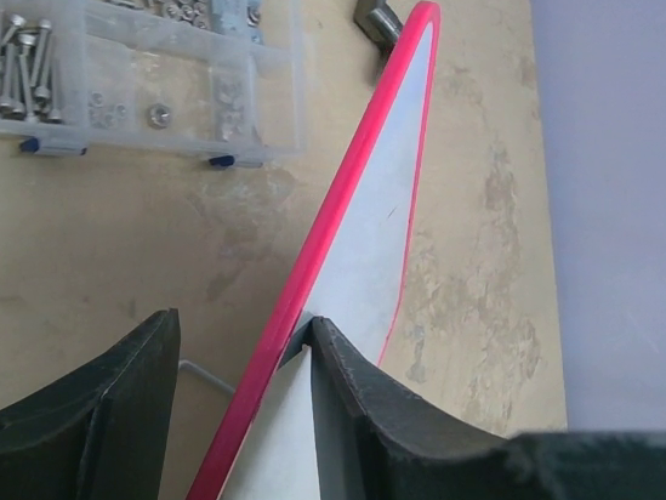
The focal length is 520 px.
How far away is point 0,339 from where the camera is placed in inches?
9.40

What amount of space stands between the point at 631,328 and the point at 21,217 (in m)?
0.738

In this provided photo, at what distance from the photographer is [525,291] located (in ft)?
2.274

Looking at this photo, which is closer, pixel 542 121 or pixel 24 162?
pixel 24 162

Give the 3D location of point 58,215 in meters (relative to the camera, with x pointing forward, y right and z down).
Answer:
(0.261, -0.146, -0.018)

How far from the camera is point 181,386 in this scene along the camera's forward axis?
0.093m

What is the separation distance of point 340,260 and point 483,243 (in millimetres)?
492

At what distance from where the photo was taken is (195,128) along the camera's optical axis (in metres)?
0.320

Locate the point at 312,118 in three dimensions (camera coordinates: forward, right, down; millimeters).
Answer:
(406, -17, -103)

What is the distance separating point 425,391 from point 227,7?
15.02 inches

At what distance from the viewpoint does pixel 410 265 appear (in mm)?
505

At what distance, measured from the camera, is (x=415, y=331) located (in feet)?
1.667

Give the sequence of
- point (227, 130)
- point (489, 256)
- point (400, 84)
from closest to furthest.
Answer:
point (400, 84) < point (227, 130) < point (489, 256)

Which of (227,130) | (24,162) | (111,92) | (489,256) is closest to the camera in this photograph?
(24,162)

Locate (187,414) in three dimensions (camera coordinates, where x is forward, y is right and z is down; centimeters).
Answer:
(8.2, -2.3, 2.6)

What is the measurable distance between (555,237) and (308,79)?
0.505m

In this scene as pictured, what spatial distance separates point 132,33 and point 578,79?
637 millimetres

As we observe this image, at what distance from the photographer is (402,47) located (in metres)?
0.160

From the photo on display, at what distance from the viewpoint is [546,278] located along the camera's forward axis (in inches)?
29.23

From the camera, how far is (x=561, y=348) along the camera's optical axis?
0.775 meters

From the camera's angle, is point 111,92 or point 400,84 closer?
point 400,84

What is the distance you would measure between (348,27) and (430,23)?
0.298 meters

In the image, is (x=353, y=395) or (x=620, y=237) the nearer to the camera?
(x=353, y=395)
